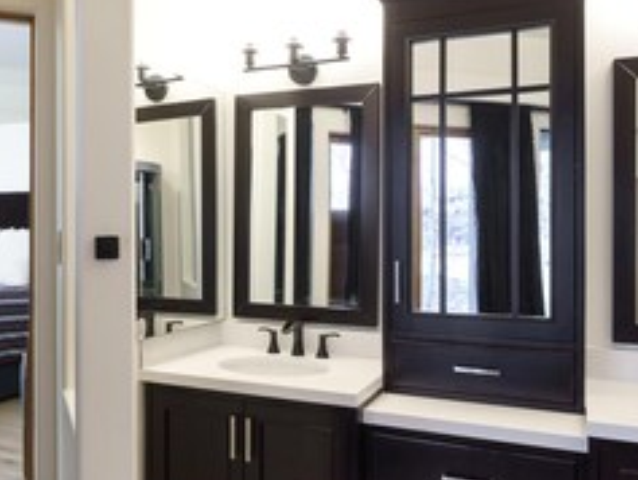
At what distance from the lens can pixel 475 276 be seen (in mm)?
2067

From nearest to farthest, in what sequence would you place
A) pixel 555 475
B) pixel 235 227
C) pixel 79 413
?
1. pixel 79 413
2. pixel 555 475
3. pixel 235 227

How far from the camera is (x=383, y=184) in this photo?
224 cm

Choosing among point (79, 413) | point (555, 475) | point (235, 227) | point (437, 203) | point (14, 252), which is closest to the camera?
point (79, 413)

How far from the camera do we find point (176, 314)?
2.45 m

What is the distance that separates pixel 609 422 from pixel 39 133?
7.60 feet

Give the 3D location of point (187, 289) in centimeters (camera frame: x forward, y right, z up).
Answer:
(248, -52, -19)

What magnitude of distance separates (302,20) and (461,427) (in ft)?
5.30

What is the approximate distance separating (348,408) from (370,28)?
141 cm

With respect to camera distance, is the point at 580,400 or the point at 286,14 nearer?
the point at 580,400

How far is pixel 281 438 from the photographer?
1.95 m

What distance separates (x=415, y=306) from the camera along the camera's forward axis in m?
2.12

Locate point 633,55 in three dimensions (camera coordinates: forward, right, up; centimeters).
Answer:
(218, 99, 59)

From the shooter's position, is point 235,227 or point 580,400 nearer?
point 580,400

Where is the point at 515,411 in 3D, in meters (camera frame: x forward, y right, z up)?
(1.94, 0.56, -0.50)

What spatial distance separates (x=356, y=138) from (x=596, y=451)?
130 centimetres

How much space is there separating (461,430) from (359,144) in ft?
3.61

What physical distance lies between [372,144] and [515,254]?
69 cm

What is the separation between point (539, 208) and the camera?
6.55 ft

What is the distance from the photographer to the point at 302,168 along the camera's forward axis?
249 cm

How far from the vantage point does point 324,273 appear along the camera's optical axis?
8.13 feet

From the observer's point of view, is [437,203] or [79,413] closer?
[79,413]

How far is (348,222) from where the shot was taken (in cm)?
245
